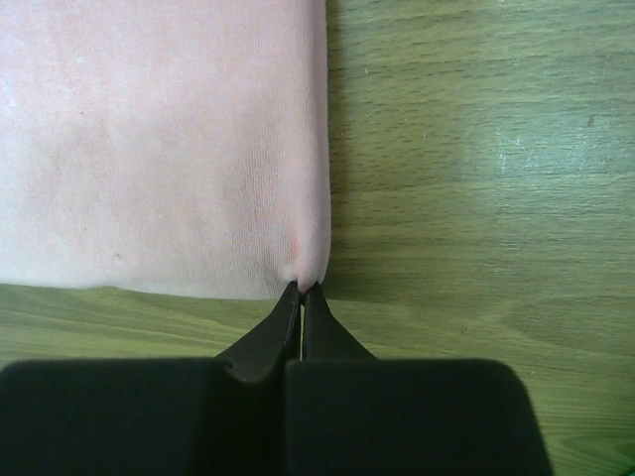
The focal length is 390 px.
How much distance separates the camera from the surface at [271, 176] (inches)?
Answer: 4.7 inches
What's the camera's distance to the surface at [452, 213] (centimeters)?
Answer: 12.3 centimeters
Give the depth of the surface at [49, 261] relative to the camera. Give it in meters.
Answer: 0.159 meters
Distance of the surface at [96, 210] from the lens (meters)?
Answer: 0.141 meters
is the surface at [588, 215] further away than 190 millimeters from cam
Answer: no
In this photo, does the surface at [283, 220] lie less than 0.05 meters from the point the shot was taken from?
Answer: no
